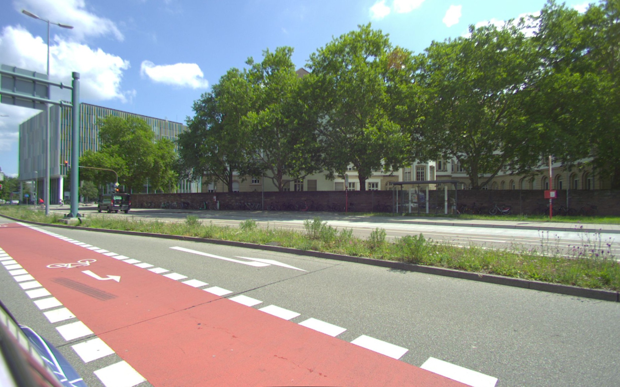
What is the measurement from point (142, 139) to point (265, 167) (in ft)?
83.8

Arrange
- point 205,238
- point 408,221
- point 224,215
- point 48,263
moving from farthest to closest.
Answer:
point 224,215, point 408,221, point 205,238, point 48,263

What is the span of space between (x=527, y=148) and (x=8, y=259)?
105 feet

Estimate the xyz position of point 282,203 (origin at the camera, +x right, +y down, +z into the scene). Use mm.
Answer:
(-2549, 1227, 36627)

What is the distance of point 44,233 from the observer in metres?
13.3

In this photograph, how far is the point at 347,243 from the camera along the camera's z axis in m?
8.28

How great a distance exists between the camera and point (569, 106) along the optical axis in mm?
22835

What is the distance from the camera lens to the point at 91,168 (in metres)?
51.1

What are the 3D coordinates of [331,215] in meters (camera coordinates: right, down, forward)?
(2.29, 1.98, 28.38)

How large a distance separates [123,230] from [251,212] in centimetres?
2325

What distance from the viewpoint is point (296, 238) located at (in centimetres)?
941

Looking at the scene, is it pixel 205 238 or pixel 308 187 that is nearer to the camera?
pixel 205 238

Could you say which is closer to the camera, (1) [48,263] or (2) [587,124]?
(1) [48,263]

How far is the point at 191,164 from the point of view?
37418mm

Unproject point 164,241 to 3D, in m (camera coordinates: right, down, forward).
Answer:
(-4.57, 1.54, 10.45)

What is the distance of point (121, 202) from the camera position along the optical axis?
36338 mm

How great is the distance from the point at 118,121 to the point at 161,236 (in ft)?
176

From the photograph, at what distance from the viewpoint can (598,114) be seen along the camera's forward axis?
23.9m

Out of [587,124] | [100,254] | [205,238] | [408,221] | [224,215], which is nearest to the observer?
[100,254]

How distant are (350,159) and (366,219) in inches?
287

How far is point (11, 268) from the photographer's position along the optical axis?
6730mm

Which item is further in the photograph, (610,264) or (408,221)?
(408,221)

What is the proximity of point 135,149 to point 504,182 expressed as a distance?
65.5 meters
